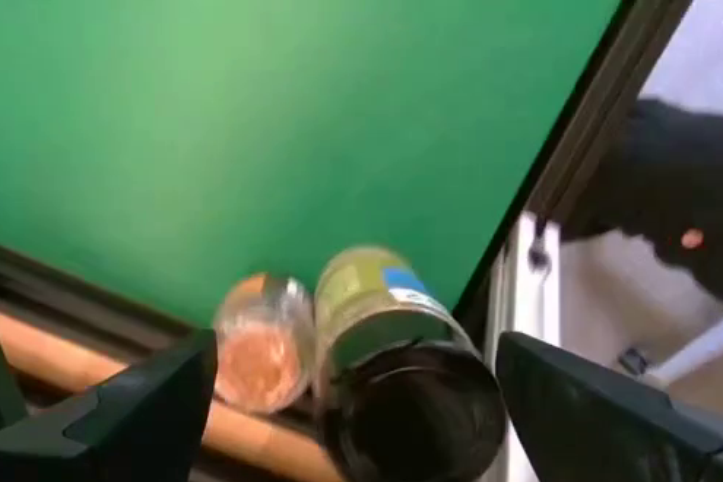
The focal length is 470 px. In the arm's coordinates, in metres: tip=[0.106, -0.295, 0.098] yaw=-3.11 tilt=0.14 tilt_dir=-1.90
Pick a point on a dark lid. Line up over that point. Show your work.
Dark lid: pixel (400, 367)
Going straight down, the gripper lands at: (312, 261)
Error right in the picture ~ 0.015 m
Error up in the picture ~ -0.005 m
Picture right, in the arm's axes = (cos(yaw), sin(yaw)) = (cos(-3.11), sin(-3.11)) = (-1.000, -0.032)
Picture up, in the arm's axes = (-sin(yaw), cos(yaw)) = (0.032, -1.000)
Move = error right * picture right + error up * picture up = 0.015 * (-1.000, -0.032) + (-0.005) * (0.032, -1.000) = (-0.015, 0.005) m
New position = tip + move = (0.106, -0.295) + (-0.015, 0.005) = (0.091, -0.290) m
Distance to move = sqrt((-0.015)**2 + 0.005**2) = 0.016 m
Already lined up (within 0.02 m)? 0.016 < 0.02, so yes
